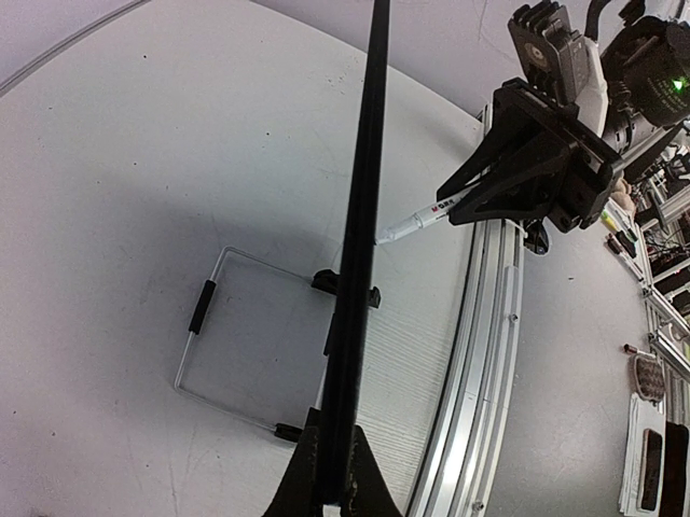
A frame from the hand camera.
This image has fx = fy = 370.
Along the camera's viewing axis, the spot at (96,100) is 0.395 m out.
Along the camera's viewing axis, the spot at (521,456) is 0.359 m out.
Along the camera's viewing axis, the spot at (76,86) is 0.394 m out.
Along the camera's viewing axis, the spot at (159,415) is 0.271 m out.
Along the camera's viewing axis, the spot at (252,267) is 0.367 m out.
